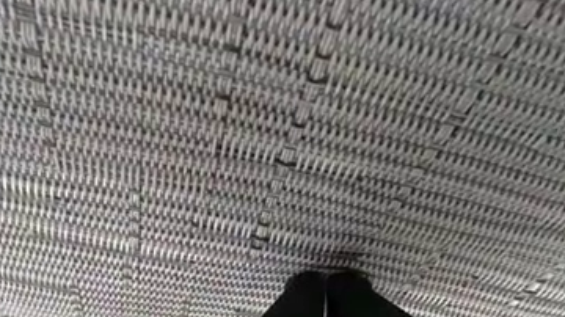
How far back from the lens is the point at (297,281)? 9.4 cm.
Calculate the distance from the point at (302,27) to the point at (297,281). 4.6 cm.
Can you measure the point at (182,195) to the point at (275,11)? 3.7 cm.
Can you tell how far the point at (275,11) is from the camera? 7.0 cm.
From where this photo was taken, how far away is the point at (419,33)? 7.2 cm.
